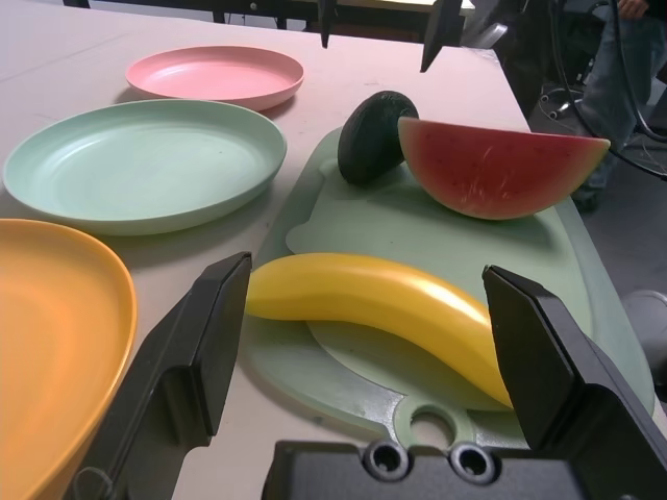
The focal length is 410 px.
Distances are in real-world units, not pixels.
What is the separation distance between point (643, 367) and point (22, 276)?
0.320 metres

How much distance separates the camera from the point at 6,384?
0.573ft

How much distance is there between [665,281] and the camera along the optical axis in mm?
1379

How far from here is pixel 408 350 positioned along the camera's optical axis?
195 mm

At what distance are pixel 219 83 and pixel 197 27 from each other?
0.314 metres

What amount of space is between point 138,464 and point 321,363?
125mm

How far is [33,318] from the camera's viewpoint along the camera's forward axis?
20.1 centimetres

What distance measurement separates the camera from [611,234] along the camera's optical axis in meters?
1.582

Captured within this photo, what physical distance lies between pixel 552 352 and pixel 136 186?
0.294 metres

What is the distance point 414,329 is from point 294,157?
0.731 feet

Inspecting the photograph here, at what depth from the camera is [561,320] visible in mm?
90

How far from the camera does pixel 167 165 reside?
32.5 centimetres

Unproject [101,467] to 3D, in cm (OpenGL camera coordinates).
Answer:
(-3.6, -3.3, -6.3)

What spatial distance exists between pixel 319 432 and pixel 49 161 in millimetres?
283

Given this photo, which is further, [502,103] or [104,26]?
[104,26]

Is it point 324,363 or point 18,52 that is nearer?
point 324,363

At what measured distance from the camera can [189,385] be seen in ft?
0.270

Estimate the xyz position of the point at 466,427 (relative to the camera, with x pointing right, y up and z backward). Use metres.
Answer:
(0.054, -0.071, -0.166)

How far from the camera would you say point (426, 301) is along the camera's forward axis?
0.595 feet

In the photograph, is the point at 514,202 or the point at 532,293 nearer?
the point at 532,293

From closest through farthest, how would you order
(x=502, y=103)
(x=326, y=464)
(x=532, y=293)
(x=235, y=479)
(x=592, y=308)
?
(x=326, y=464) → (x=532, y=293) → (x=235, y=479) → (x=592, y=308) → (x=502, y=103)

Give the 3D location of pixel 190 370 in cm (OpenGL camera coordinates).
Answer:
(-2.8, -2.3, -8.0)

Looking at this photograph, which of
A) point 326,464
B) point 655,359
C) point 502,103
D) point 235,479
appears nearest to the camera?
point 326,464
